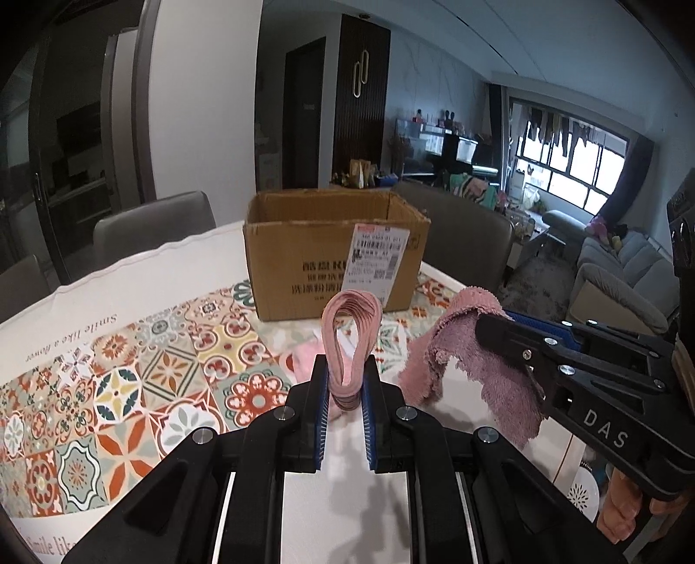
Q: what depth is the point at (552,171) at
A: 352 cm
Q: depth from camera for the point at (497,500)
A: 4 cm
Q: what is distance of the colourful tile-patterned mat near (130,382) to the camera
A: 26 cm
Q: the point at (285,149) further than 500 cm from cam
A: No
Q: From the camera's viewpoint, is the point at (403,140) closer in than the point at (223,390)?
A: No
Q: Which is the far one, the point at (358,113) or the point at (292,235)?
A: The point at (358,113)
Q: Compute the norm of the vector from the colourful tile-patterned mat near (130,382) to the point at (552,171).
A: 590 cm
